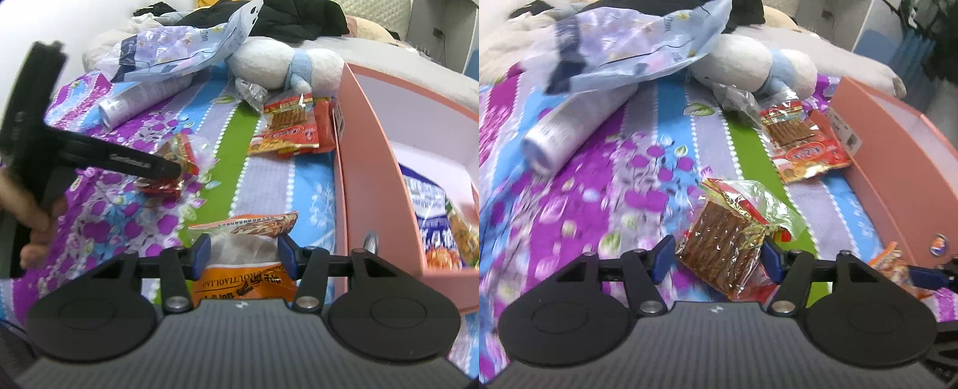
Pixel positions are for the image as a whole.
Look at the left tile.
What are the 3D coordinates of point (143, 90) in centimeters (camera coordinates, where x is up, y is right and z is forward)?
(17.7, -18.4, 35.8)

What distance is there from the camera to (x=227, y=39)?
32.9cm

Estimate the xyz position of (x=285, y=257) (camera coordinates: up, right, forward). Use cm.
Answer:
(-3.8, 2.2, 11.0)

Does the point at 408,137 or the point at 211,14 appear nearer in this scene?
the point at 408,137

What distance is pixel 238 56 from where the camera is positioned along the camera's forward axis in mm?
357

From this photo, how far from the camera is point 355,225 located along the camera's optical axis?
0.162 metres

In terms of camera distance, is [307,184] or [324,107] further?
[324,107]

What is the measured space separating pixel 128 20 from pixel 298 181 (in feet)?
6.211

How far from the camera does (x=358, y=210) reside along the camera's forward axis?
0.530 ft

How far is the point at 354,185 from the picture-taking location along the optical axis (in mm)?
184

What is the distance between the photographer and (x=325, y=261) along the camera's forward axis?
8.1 centimetres

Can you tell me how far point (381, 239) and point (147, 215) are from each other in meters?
0.212

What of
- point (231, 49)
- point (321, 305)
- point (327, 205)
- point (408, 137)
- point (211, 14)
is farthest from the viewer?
point (211, 14)

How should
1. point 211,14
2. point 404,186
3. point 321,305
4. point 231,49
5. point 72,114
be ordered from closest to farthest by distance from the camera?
point 321,305 → point 404,186 → point 231,49 → point 72,114 → point 211,14

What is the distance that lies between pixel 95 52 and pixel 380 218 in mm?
908

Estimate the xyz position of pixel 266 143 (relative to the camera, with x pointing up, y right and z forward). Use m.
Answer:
(0.056, 0.031, 0.289)

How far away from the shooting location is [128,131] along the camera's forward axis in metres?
0.325

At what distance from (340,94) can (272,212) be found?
0.198m

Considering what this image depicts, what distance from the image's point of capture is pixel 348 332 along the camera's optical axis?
41 mm

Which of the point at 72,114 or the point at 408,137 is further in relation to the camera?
the point at 72,114

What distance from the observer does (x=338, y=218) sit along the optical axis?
209 millimetres

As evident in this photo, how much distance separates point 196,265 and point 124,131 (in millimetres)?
317

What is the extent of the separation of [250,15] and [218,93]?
173mm
